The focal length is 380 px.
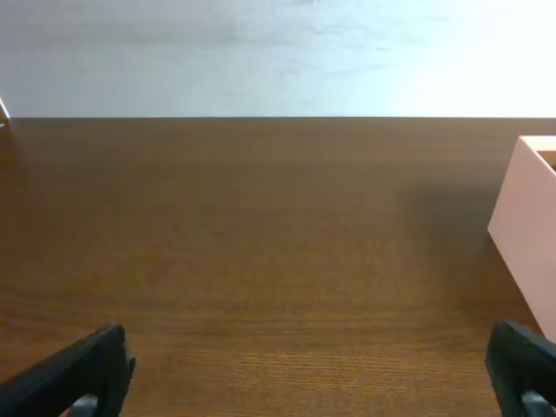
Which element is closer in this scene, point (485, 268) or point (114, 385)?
point (114, 385)

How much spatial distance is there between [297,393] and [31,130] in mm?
624

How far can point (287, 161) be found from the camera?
0.499 meters

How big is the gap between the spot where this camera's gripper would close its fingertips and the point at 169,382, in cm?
20.3

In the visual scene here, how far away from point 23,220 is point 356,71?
0.471 metres

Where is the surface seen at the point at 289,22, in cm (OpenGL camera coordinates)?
(1.7, 26.7, -53.9)

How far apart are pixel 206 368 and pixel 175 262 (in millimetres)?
120

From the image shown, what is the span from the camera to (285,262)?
0.346 metres

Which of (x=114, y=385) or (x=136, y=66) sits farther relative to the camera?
(x=136, y=66)

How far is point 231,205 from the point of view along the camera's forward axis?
42.6 cm

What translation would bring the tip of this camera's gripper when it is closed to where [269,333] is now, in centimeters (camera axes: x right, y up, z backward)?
(-1.4, -6.0, -19.0)

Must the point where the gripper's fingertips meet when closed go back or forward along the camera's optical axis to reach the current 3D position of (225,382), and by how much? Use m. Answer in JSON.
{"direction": "forward", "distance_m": 0.162}

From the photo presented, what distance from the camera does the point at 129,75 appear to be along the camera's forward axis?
0.617 m

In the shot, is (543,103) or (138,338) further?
(543,103)

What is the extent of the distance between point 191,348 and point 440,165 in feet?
1.189

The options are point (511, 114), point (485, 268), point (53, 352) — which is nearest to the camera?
point (53, 352)

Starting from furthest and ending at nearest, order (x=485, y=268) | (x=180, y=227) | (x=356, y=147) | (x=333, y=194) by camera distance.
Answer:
(x=356, y=147)
(x=333, y=194)
(x=180, y=227)
(x=485, y=268)

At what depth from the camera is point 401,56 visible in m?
0.541

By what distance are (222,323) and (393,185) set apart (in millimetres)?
252

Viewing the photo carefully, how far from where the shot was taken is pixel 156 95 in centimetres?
63.0

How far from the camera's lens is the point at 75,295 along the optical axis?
0.337 metres

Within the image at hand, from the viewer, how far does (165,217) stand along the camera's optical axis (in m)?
0.420

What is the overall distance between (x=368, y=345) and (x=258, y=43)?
46.1 centimetres

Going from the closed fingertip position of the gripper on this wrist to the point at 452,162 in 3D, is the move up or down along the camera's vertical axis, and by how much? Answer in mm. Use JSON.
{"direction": "up", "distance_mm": 93}

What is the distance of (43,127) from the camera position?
652mm

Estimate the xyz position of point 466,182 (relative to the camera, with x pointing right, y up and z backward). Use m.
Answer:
(0.224, 0.031, -0.427)

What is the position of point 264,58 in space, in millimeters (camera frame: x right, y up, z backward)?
(-19, 227, -573)
